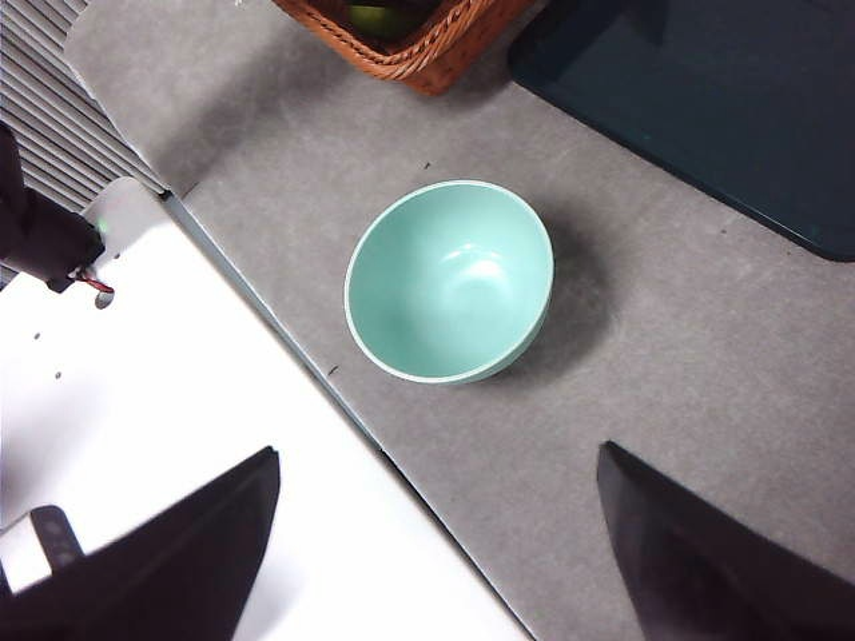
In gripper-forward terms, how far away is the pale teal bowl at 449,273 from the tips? ~26 cm
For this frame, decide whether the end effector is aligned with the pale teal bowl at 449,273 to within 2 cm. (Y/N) N
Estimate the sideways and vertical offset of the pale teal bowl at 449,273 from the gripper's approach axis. 1 cm to the right, then 4 cm down
